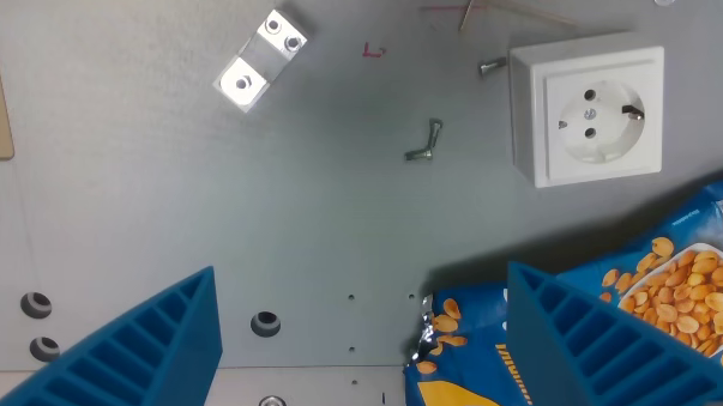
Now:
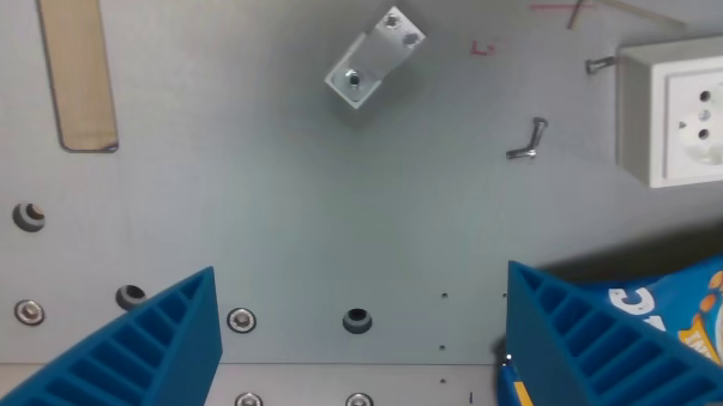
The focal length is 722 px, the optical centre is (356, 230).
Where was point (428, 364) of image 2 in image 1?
[340, 366]
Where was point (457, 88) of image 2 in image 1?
[351, 90]
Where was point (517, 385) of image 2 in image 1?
[423, 385]
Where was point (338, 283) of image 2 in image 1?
[245, 286]
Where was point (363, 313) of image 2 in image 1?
[273, 316]
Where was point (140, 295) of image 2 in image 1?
[47, 302]
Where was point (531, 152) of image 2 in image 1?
[428, 153]
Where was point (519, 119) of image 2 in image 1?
[415, 121]
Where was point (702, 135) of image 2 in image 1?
[588, 134]
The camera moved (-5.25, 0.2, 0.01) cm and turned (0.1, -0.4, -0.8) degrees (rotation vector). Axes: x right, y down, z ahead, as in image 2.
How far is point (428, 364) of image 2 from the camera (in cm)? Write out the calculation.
Same point in image 1: (340, 366)
Lens distortion: small
With the camera's turn undone = (340, 366) rotated by (-0.1, 0.4, 0.8) degrees = (343, 367)
Shift in x = 343 − 428 = -85 px
Pixels from centre = 343 − 356 = -13 px
Depth = (focal length × move right − pixels from centre × move ahead) / shift = (722 × (-5.25) − (-13) × 0.01) / (-85) = (-3790.5 − (-0.13)) / (-85) = -3790.37 / (-85) = 44.6 cm
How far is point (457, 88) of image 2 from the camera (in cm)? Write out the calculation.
Same point in image 1: (351, 90)
Lens distortion: small
With the camera's turn undone = (351, 90) rotated by (-0.1, 0.4, 0.8) degrees = (358, 91)
Shift in x = 358 − 457 = -99 px
Pixels from centre = 358 − 356 = 2 px
Depth = (focal length × move right − pixels from centre × move ahead) / shift = (722 × (-5.25) − 2 × 0.01) / (-99) = (-3790.5 − 0.02) / (-99) = -3790.52 / (-99) = 38.3 cm
